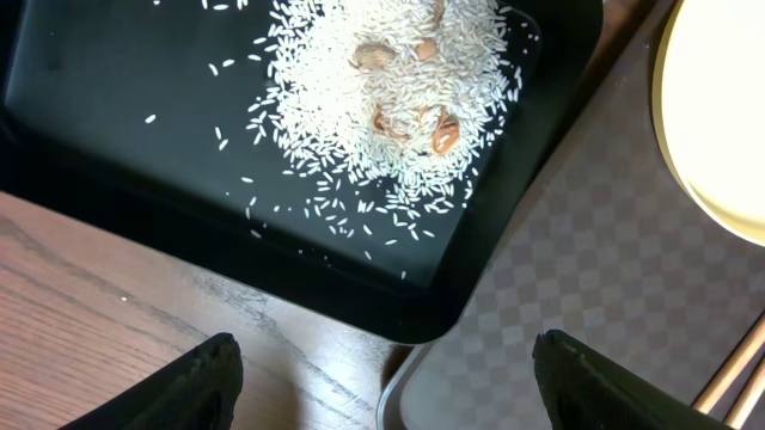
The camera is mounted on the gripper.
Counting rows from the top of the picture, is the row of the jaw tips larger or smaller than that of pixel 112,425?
The row number is smaller for the jaw tips.
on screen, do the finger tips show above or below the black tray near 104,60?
The finger tips appear below the black tray near 104,60 in the frame.
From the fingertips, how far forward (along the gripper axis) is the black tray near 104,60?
Roughly 14cm ahead of the tips.
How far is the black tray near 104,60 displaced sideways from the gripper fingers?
My estimate is 14cm to the left.
